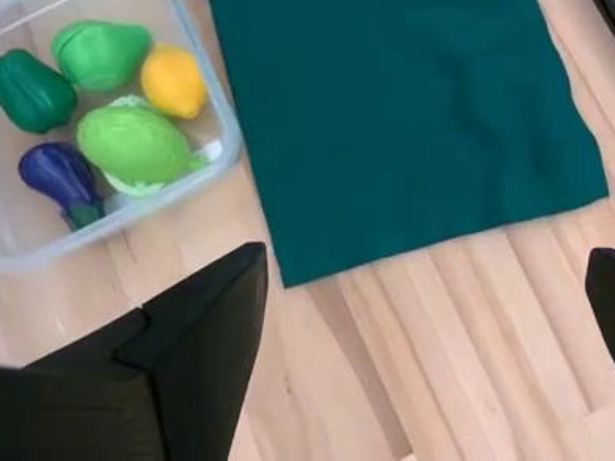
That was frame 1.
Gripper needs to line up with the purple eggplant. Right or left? Left
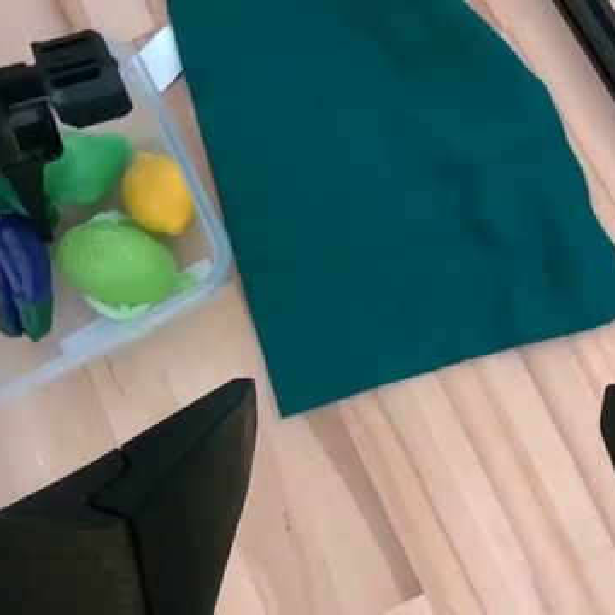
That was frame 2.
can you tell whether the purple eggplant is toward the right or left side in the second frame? Left
